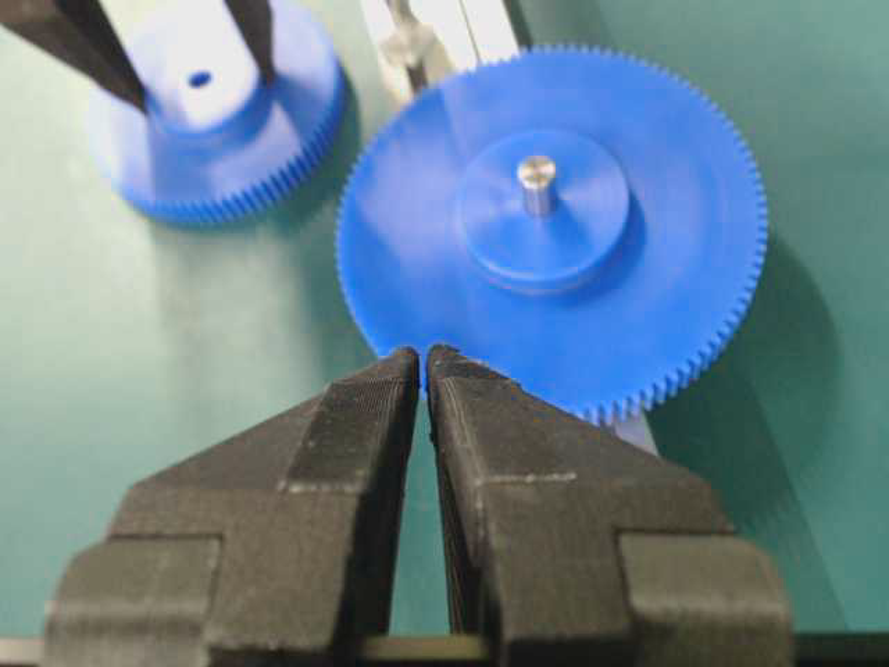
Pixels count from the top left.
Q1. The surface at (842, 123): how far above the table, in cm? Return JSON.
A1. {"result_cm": 0.0}

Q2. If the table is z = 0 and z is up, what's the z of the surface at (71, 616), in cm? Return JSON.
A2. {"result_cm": 27.1}

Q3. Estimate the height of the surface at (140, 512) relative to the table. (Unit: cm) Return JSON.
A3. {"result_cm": 26.5}

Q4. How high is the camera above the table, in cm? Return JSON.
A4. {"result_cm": 32.6}

